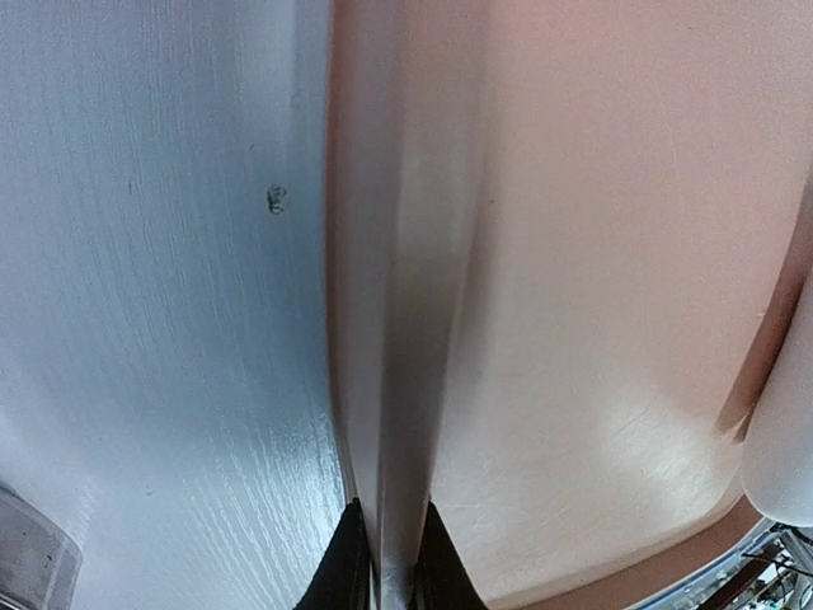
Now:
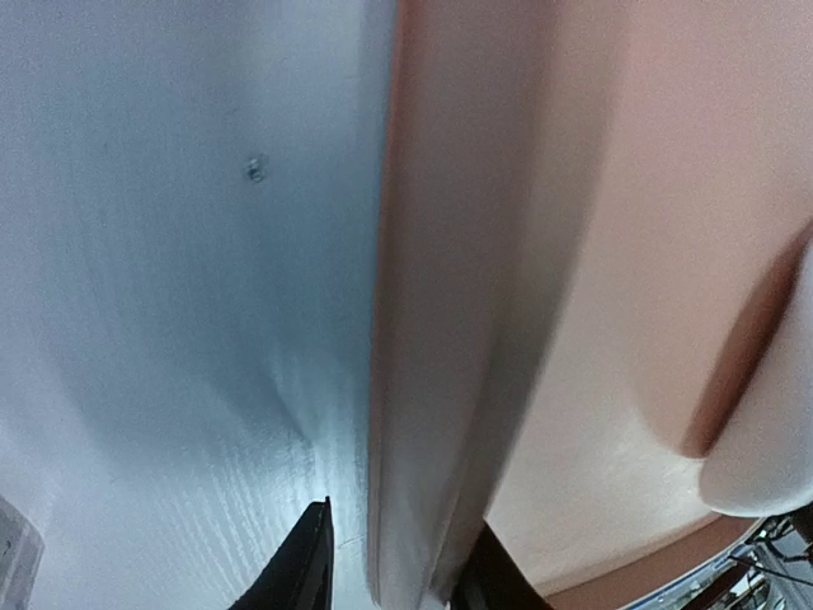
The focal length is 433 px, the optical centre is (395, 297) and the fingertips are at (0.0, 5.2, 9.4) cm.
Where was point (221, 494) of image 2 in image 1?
[254, 503]
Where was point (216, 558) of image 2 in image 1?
[250, 563]
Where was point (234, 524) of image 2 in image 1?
[267, 530]
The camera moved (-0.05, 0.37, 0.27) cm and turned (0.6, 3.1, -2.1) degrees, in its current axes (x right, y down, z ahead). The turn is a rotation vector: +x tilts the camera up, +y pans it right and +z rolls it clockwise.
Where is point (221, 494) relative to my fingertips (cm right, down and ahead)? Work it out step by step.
Match in image 1: (254, 503)
Lens distortion: too large to triangulate
Depth by eye ≈ 9.8 cm
Right of the camera ≈ -4.5 cm
Down from the camera ≈ 5.1 cm
Offset = (right, down, depth) − fingertips = (-4.5, 5.1, 9.8) − (0.0, 5.2, 9.4) = (-4.5, -0.1, 0.4) cm
If I closed now, would that point be between the fingertips? maybe
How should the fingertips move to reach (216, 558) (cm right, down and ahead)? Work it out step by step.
Match in image 1: (250, 563)
Lens distortion: too large to triangulate
Depth by eye ≈ 11.5 cm
Right of the camera ≈ -5.8 cm
Down from the camera ≈ 8.5 cm
Offset = (right, down, depth) − fingertips = (-5.8, 8.5, 11.5) − (0.0, 5.2, 9.4) = (-5.8, 3.3, 2.1) cm
If I closed now, would that point be between the fingertips? no
